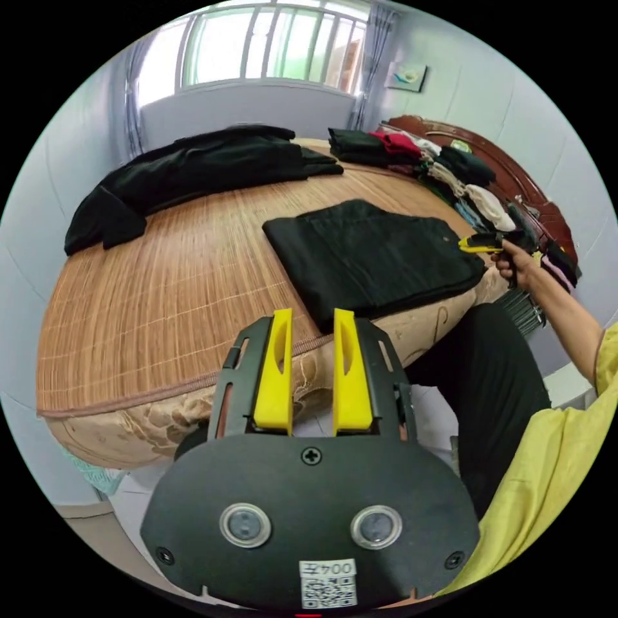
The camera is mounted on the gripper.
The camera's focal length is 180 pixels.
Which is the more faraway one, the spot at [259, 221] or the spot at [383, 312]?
the spot at [259, 221]
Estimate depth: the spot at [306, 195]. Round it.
57 cm
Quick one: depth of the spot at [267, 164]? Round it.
55 cm
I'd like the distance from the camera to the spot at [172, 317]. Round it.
28 cm
